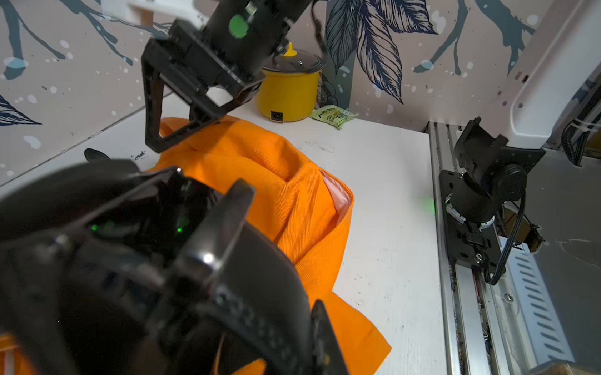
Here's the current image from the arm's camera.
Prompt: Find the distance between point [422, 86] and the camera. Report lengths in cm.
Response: Its depth is about 58.3 cm.

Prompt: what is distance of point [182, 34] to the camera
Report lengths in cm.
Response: The depth is 17.0 cm.

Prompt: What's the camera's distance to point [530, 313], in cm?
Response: Estimated at 30.2 cm.

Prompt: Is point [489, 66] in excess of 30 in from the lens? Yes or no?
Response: no

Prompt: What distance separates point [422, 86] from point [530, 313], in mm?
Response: Around 472 mm, point to point.

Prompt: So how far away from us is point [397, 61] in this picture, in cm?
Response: Maybe 56.4 cm.

